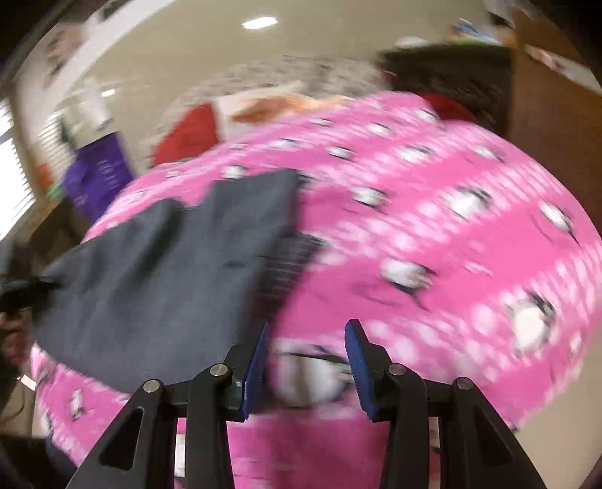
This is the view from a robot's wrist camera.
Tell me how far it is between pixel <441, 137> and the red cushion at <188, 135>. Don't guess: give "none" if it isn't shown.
roughly 100.2 cm

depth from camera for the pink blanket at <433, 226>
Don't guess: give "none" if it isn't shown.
It's about 20.4 cm away.

